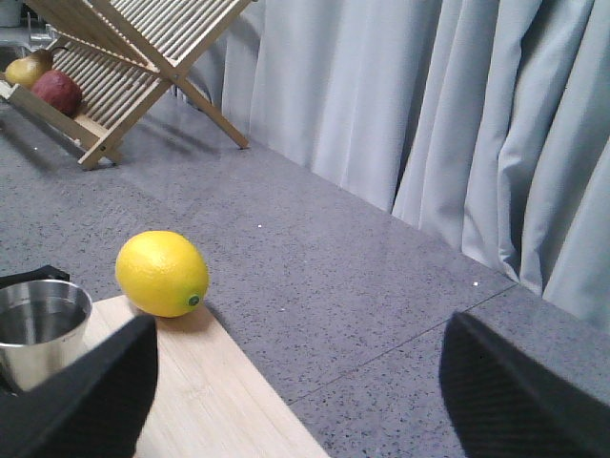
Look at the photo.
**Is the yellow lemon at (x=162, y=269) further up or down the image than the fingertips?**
up

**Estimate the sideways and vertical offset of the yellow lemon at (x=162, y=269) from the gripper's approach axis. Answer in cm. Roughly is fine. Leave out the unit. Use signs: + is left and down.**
11, 9

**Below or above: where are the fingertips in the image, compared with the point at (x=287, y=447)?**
above

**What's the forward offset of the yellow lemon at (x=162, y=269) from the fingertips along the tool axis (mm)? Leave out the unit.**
223

